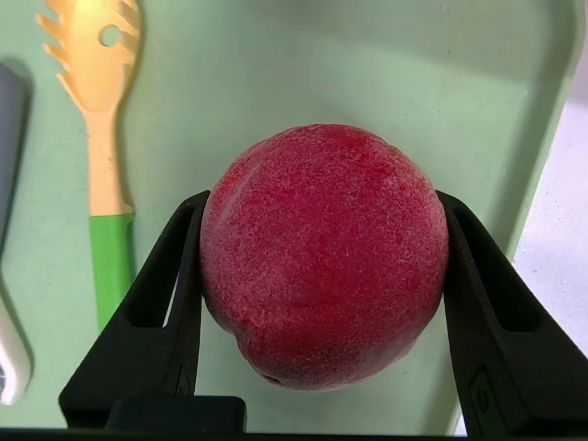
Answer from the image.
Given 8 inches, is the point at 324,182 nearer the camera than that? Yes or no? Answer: Yes.
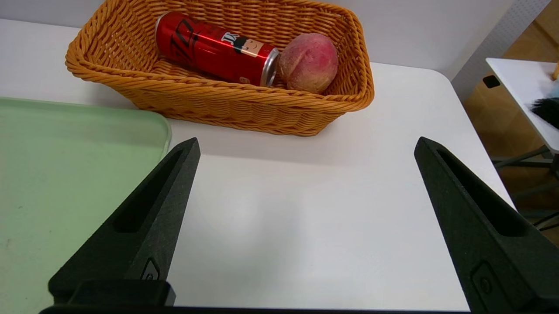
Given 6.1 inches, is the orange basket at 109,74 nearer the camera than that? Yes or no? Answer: No.
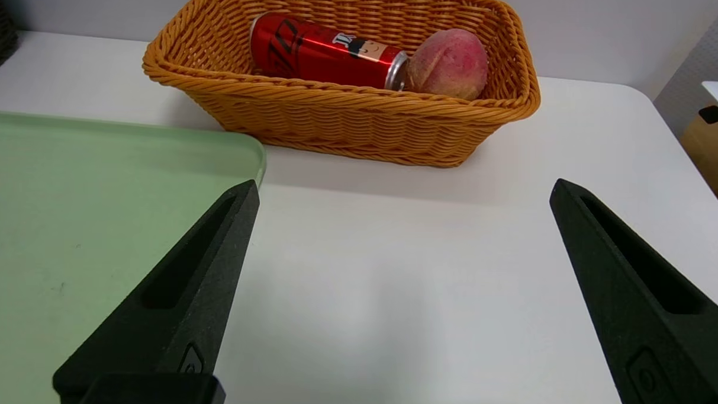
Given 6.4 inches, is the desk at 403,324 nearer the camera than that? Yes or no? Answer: No.
